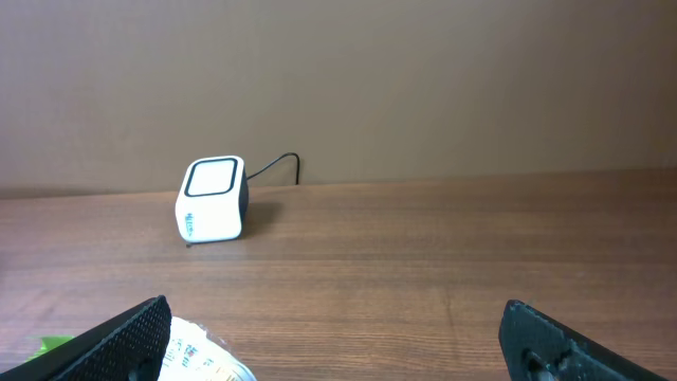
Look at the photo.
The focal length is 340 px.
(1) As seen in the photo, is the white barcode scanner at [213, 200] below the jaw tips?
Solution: No
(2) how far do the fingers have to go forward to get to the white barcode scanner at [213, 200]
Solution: ~13.8 in
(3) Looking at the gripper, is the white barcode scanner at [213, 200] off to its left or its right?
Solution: Left
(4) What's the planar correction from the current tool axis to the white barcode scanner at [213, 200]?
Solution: 6.7 in to the left, 5.5 in down
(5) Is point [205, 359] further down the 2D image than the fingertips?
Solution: Yes
